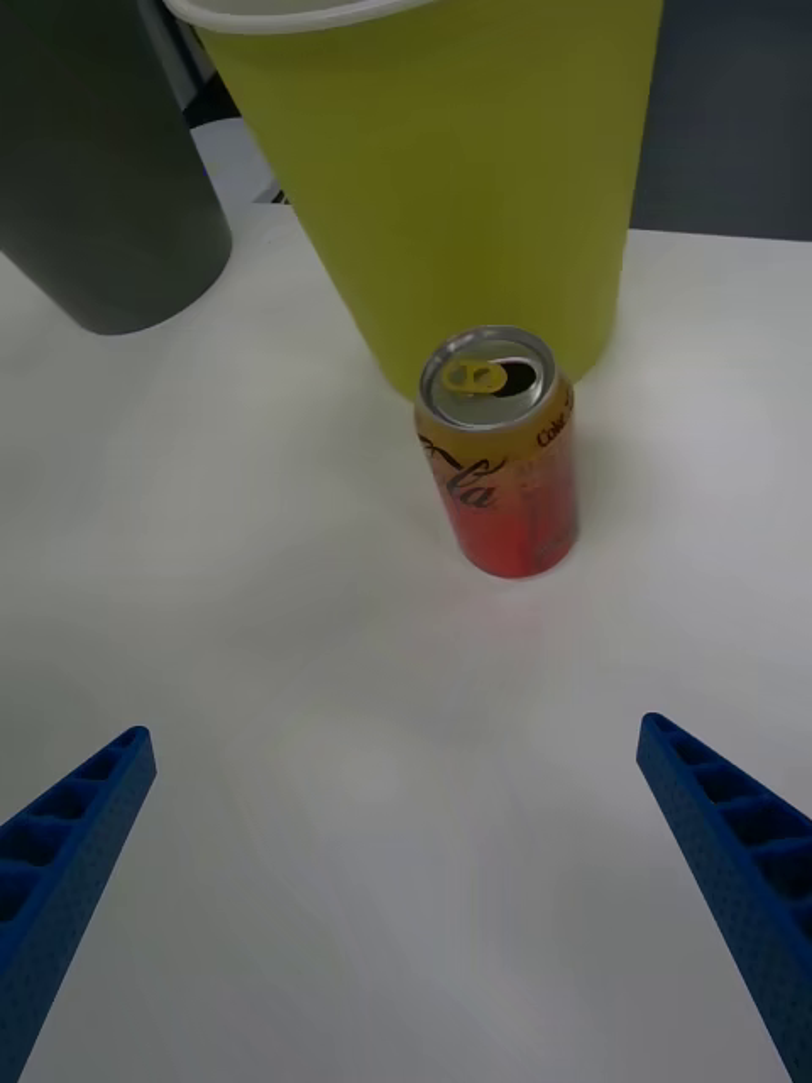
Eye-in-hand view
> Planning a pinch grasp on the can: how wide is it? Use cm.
Approx. 6 cm.
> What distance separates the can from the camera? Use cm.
Approx. 25 cm.
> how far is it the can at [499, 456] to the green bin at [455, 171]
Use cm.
Approx. 11 cm.
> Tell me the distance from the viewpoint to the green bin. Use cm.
Approx. 26 cm.
